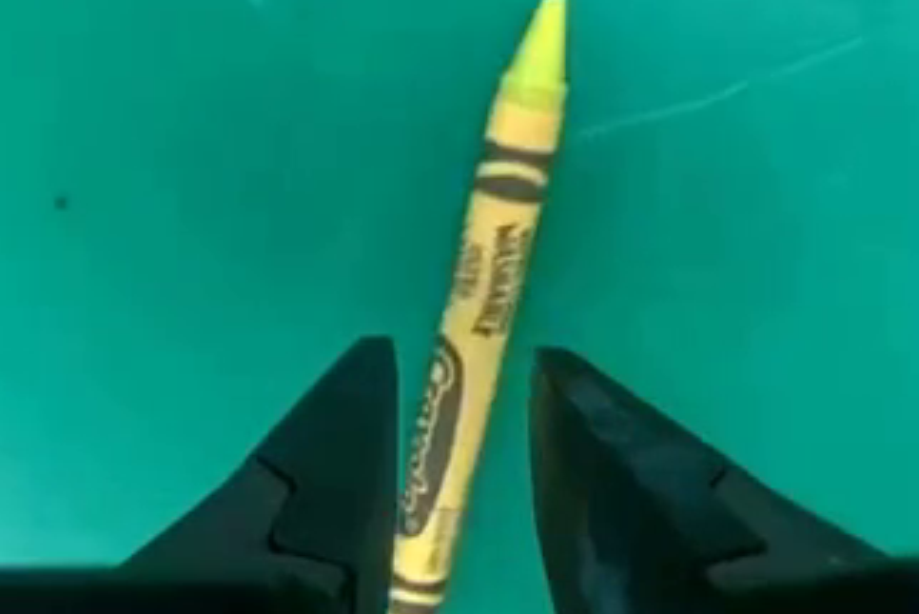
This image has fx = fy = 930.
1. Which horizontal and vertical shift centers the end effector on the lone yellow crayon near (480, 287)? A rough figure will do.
4 millimetres right / 9 millimetres up
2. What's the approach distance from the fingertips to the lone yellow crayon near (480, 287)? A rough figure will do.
8 millimetres
